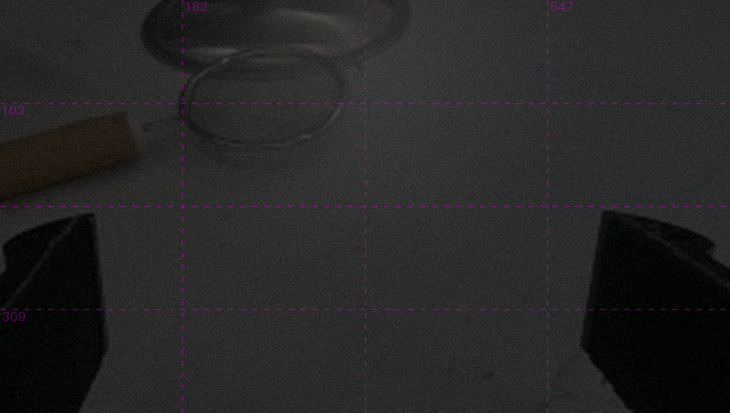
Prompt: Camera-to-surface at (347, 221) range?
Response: 22 centimeters

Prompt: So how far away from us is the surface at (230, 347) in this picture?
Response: 18 centimeters

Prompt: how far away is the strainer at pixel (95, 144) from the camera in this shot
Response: 23 centimeters

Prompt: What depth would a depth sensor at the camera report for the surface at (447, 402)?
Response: 16 centimeters

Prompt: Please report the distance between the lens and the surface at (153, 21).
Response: 35 centimeters

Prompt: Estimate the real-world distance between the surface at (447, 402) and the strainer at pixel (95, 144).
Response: 16 centimeters

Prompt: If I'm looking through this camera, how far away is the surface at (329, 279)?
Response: 20 centimeters

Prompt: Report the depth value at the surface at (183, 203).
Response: 23 centimeters

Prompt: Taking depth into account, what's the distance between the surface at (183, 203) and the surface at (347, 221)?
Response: 6 centimeters

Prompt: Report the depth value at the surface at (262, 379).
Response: 17 centimeters

